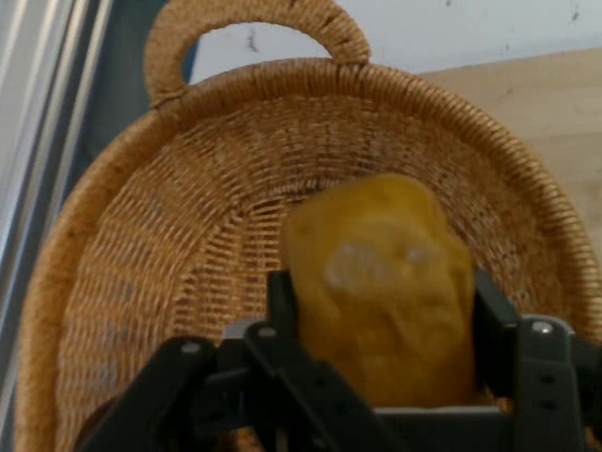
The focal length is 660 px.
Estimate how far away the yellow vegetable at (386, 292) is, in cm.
16.1
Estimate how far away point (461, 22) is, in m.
0.390
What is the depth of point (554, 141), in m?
0.337
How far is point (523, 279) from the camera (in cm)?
29.8
